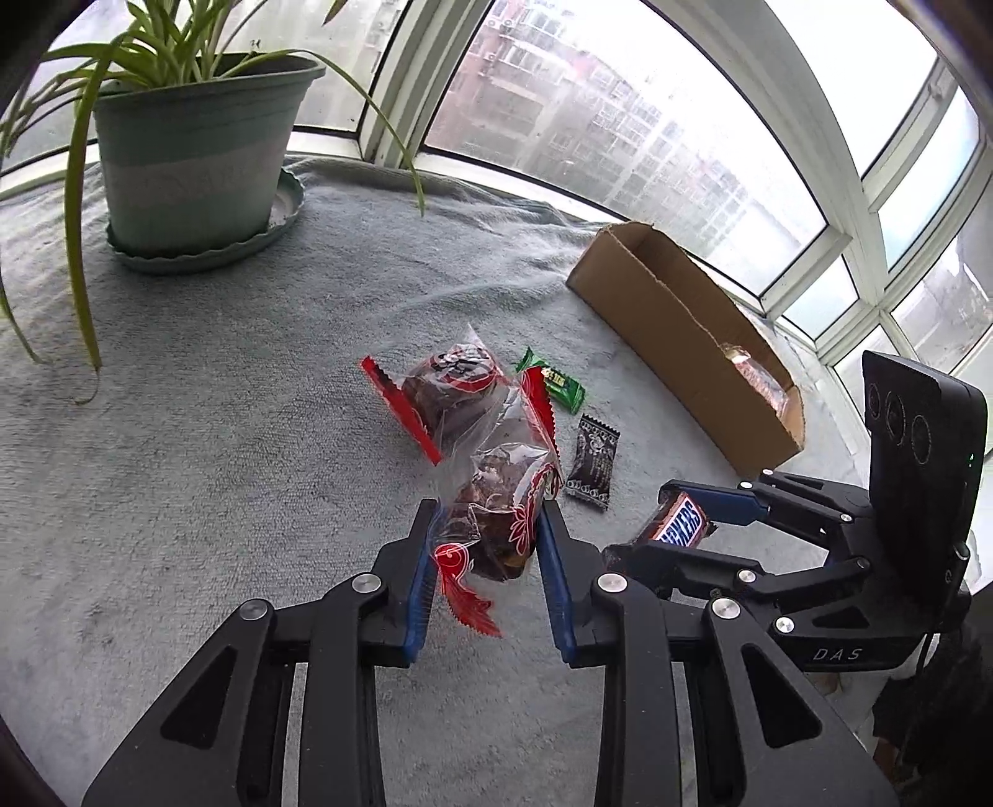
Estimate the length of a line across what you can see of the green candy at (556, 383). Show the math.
Real span ≈ 4.6 cm
Opposite edges: (523, 358), (582, 403)
Span in pixels = √((582 - 523)² + (403 - 358)²) = 74 px
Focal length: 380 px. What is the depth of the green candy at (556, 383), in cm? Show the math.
Distance = focal length · real span / span in pixels = 380 · 4.6 / 74 = 23.6 cm
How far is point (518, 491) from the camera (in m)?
0.106
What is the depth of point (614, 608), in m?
0.069
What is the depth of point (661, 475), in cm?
23.2
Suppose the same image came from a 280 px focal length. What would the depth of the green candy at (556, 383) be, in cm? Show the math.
Distance = focal length · real span / span in pixels = 280 · 4.6 / 74 = 17.4 cm
